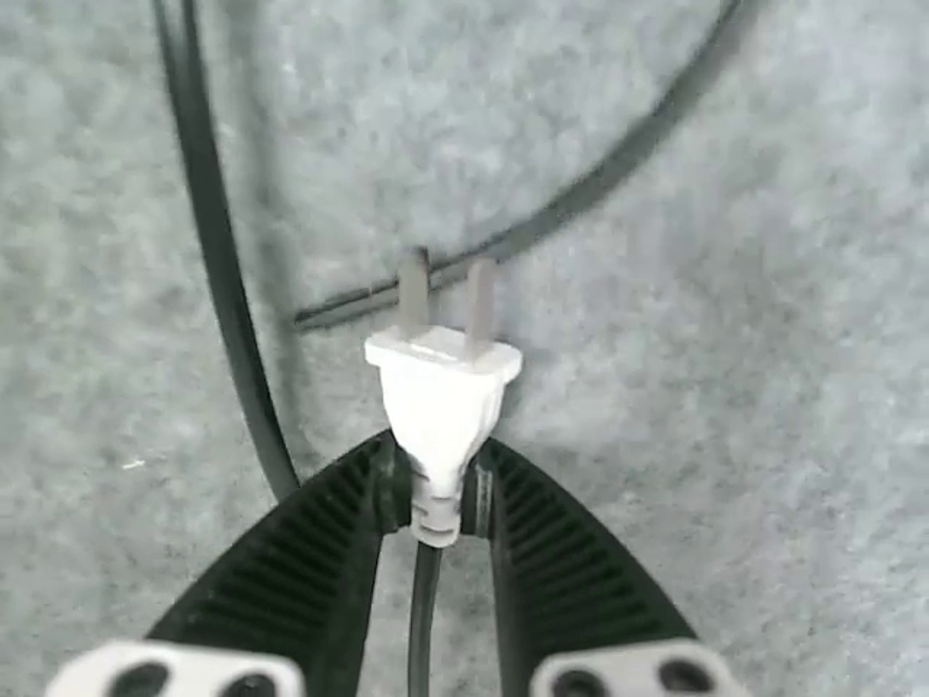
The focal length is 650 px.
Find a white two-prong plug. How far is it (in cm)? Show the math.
Location: (446, 376)
Edge pixels: (386, 412), (514, 378)
Apparent size = √((514 − 386)² + (412 − 378)²) = 132 px
Real size ≈ 2.3 cm
Distance from the camera = focal length × real size / apparent size = 650 × 2.3 / 132 = 11.3 cm
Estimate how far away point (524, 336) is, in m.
0.12
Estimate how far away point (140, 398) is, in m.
0.12
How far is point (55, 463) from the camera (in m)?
0.12
